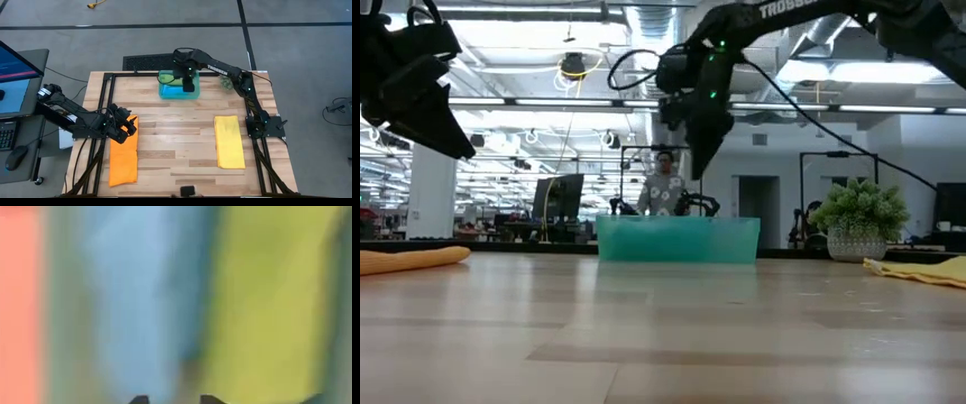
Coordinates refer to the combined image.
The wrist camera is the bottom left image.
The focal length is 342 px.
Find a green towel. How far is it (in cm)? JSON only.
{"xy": [271, 283], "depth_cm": 20.6}
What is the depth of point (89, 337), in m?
0.254
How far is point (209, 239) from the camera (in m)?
0.208
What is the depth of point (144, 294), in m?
0.200
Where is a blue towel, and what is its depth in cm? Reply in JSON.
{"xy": [129, 274], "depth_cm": 19.9}
